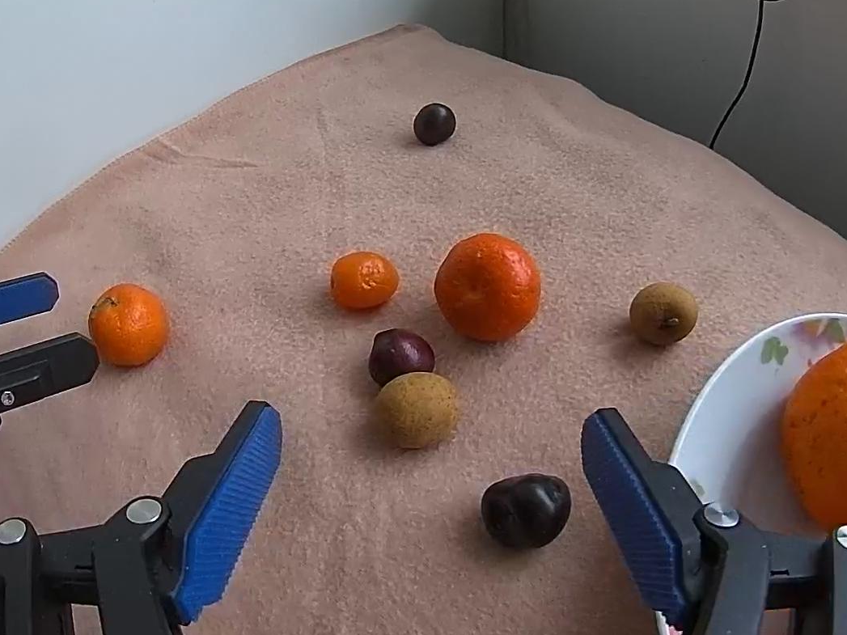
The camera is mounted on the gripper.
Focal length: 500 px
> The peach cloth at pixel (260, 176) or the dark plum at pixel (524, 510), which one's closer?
dark plum
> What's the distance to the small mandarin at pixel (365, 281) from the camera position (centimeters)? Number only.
20.2
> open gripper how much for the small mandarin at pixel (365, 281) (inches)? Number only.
1.2
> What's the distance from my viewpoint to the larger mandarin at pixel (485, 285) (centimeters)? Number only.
17.8
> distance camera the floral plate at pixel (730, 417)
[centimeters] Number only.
14.0
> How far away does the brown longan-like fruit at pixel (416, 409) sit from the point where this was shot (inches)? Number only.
6.2
